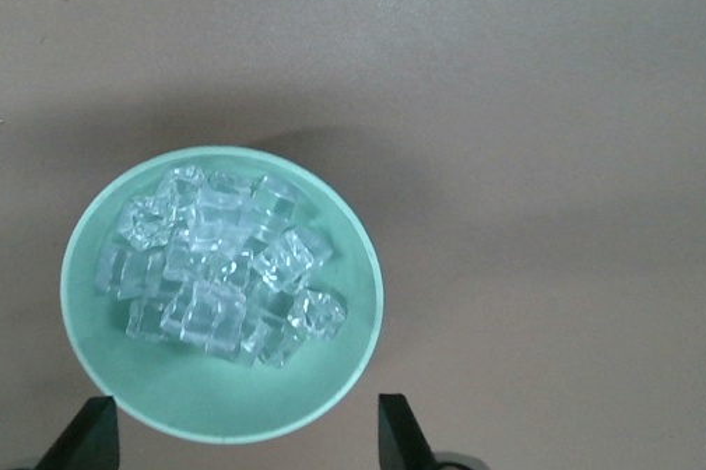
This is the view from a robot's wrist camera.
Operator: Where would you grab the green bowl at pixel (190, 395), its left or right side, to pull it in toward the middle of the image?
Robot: right
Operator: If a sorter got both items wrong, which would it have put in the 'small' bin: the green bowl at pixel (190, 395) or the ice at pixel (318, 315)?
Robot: the green bowl
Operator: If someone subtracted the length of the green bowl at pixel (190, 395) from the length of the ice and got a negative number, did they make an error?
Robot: no
